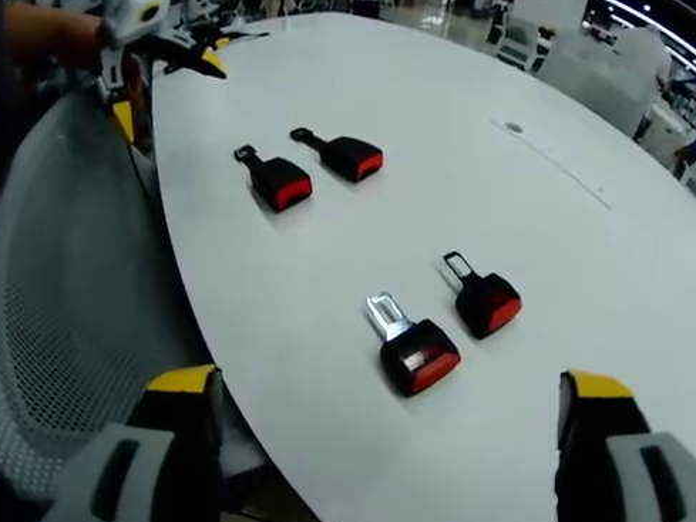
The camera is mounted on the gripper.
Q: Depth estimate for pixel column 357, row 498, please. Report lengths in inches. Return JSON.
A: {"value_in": 6.5}
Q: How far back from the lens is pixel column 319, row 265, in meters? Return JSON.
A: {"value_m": 0.283}
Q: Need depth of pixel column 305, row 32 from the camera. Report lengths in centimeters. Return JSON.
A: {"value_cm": 96.0}
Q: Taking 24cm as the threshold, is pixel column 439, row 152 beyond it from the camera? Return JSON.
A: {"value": true}
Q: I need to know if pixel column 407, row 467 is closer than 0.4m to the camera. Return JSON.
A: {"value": true}
